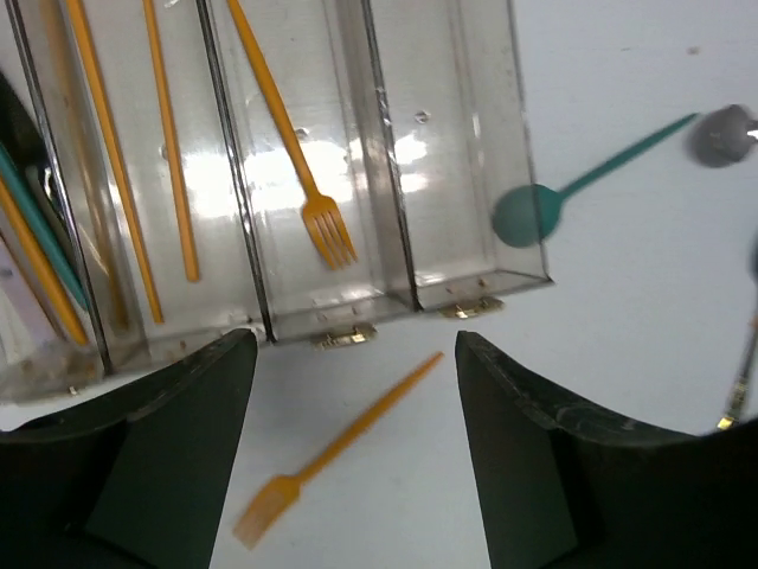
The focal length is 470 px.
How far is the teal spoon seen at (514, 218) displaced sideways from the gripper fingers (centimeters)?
9.8 centimeters to the right.

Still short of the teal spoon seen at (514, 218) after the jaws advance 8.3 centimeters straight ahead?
Yes.

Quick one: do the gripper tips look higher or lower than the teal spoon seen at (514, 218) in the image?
Lower.

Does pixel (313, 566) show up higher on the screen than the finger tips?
No.

